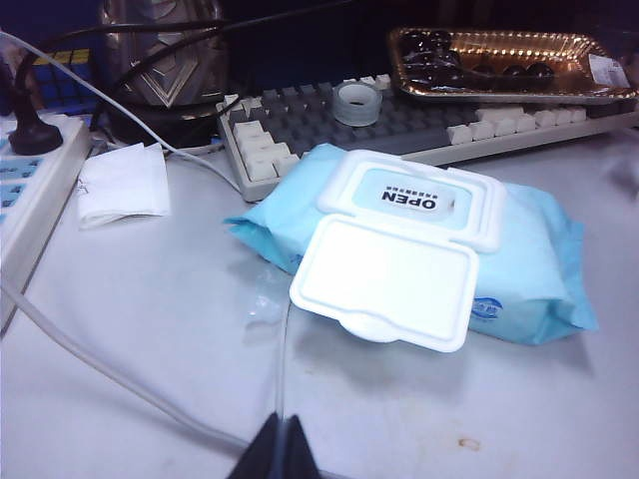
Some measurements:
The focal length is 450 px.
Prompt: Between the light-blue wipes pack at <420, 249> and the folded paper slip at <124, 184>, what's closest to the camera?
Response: The light-blue wipes pack, it seems.

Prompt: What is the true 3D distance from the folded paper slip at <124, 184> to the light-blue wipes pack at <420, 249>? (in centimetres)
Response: I get 23.8 cm.

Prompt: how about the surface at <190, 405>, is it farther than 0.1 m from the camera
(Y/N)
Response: Y

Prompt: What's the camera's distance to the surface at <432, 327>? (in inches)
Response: Estimated at 8.3 in.

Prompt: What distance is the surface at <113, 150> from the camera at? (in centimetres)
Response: Roughly 38.6 cm from the viewpoint.

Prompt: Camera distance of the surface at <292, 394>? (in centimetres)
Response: Approximately 23.2 cm.

